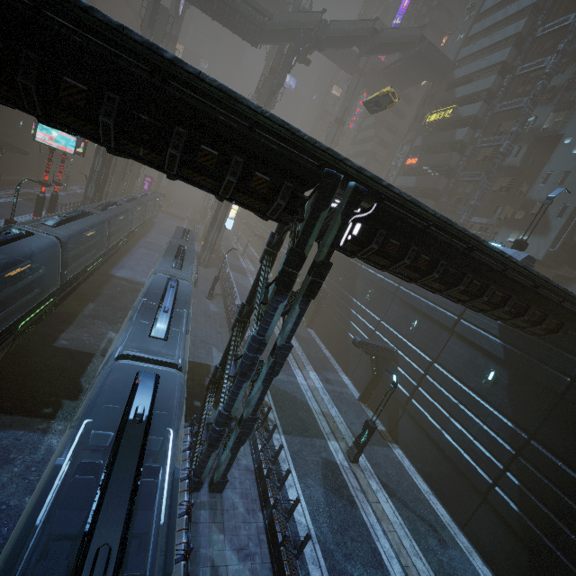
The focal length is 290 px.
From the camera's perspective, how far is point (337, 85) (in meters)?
79.5

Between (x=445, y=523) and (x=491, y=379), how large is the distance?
7551 millimetres

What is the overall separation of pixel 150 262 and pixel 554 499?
123ft

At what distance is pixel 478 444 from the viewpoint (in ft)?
48.4

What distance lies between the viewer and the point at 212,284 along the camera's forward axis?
2797 cm

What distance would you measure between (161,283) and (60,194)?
38908 mm

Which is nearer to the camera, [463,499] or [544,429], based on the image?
[544,429]

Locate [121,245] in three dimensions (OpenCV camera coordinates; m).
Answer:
(-16.99, -4.35, 29.31)

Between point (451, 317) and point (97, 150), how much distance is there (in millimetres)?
36673

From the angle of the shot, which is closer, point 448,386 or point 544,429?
point 544,429

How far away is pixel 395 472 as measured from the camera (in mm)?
16312

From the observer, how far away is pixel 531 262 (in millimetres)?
16891

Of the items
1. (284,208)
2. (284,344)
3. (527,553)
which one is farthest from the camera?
(527,553)

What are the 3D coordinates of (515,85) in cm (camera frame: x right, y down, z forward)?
(2680, -2383, 3397)

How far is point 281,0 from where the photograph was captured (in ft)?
157

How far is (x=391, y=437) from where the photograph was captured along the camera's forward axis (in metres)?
19.5

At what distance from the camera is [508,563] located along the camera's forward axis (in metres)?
12.5

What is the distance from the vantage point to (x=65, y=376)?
14320mm

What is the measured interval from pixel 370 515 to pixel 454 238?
12489mm

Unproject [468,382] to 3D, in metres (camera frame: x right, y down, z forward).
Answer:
(10.19, 5.36, 16.27)

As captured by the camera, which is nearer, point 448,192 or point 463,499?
point 463,499

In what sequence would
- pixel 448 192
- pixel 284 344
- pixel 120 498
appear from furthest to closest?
pixel 448 192, pixel 284 344, pixel 120 498

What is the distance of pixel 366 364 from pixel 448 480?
9.43 metres
